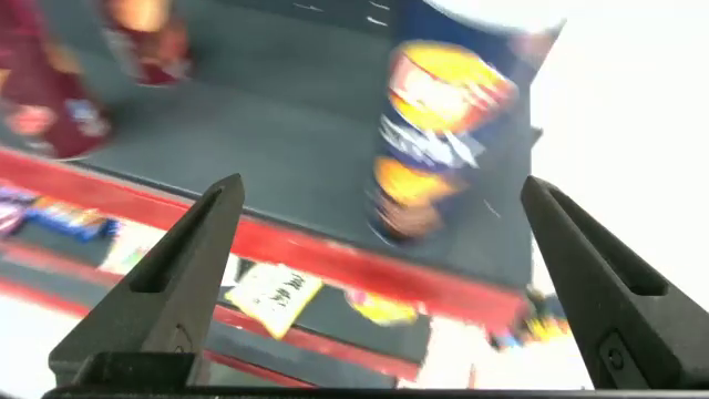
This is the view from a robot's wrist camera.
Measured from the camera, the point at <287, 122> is 35 cm away.
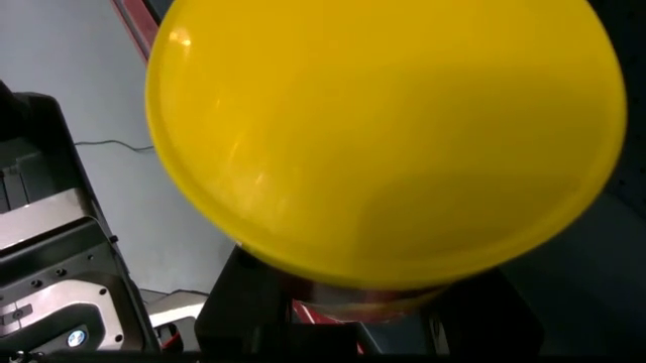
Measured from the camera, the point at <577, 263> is 28 cm away.
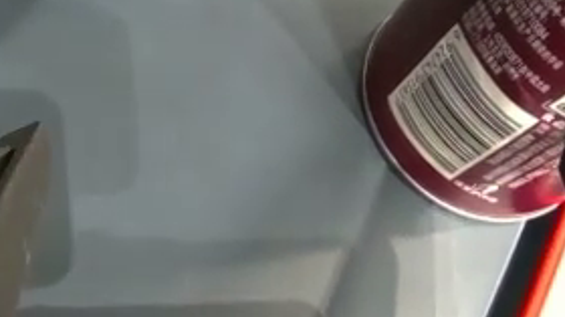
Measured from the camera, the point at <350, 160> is 16 cm away.
